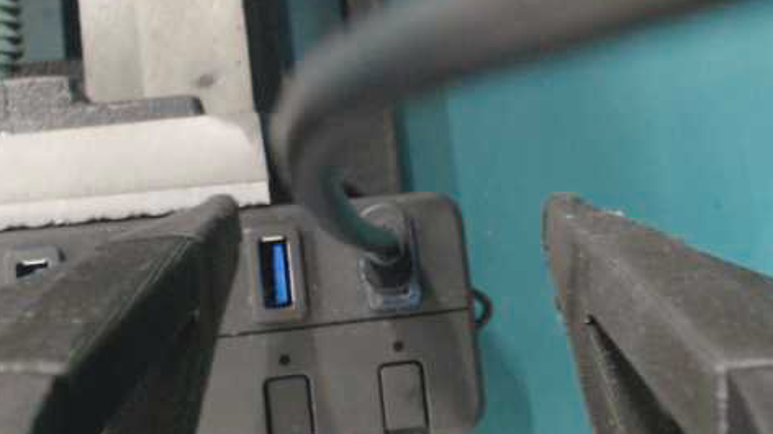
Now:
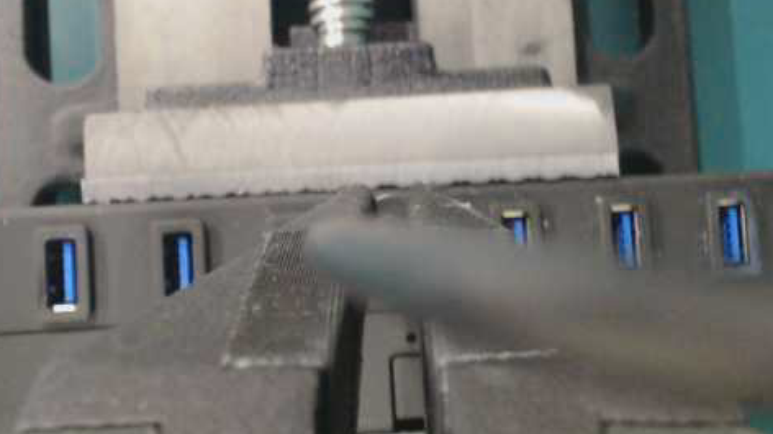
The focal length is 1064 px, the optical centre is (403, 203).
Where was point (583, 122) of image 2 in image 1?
[231, 149]
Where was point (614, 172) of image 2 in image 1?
[265, 201]
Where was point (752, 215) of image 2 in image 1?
[410, 240]
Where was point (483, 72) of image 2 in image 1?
[130, 104]
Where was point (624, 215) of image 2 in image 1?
[276, 245]
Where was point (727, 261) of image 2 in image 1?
[386, 289]
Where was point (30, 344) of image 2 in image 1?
out of view
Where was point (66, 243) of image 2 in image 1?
out of view
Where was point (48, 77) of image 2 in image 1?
out of view
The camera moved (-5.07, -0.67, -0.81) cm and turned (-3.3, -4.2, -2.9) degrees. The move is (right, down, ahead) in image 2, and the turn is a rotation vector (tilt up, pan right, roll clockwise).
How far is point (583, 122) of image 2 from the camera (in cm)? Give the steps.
In image 1: (231, 149)
Lens distortion: small
With the camera's turn undone = (231, 149) rotated by (3.3, 4.2, 2.9) degrees = (314, 81)
Shift in x = 314 - 583 = -269 px
Pixels from centre = 314 - 403 = -89 px
Depth = (focal length × move right - pixels from centre × move ahead) / shift = (1064 × (-5.07) - (-89) × (-0.81)) / (-269) = (-5394.48 - 72.09) / (-269) = -5466.57 / (-269) = 20.3 cm
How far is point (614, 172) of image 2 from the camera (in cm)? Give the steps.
In image 1: (265, 201)
Lens distortion: small
With the camera's turn undone = (265, 201) rotated by (3.3, 4.2, 2.9) degrees = (345, 135)
Shift in x = 345 - 614 = -269 px
Pixels from centre = 345 - 403 = -58 px
Depth = (focal length × move right - pixels from centre × move ahead) / shift = (1064 × (-5.07) - (-58) × (-0.81)) / (-269) = (-5394.48 - 46.98) / (-269) = -5441.46 / (-269) = 20.2 cm
